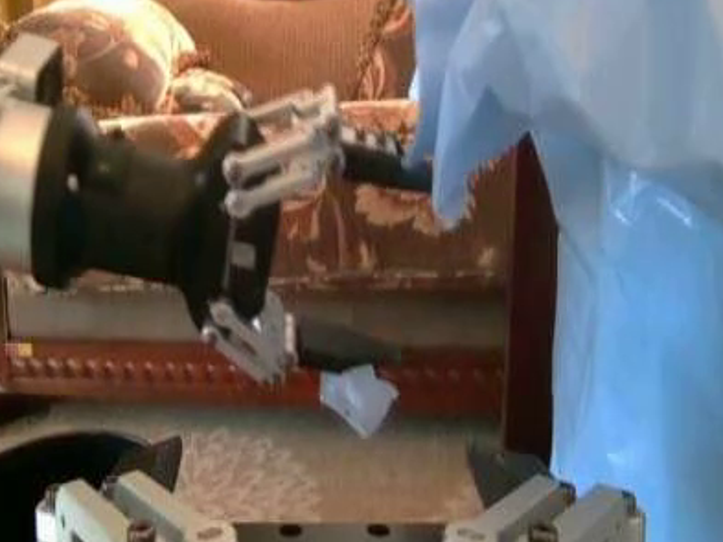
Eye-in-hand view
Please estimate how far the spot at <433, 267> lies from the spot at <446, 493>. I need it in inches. It's about 11.5 in.
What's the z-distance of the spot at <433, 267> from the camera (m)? Close to 0.957 m.
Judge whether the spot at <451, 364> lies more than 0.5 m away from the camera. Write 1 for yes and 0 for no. 1
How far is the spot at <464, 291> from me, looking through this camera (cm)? I'd say 104.4 cm.
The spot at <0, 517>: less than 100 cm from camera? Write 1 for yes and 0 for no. 1
